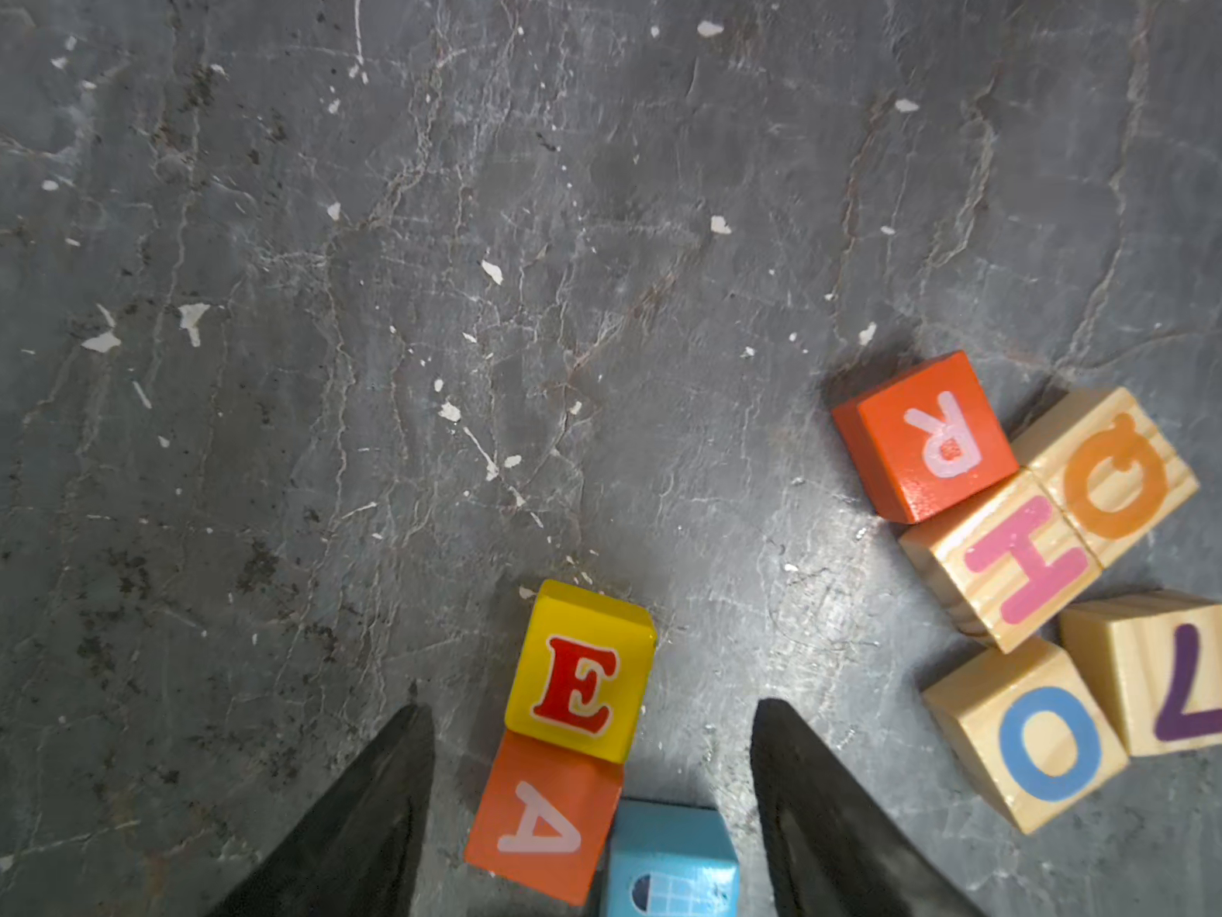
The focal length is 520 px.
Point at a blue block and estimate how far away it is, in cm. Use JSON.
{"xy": [674, 861], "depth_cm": 11.4}
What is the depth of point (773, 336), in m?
0.14
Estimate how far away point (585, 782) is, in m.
0.11
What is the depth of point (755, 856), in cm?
13.1
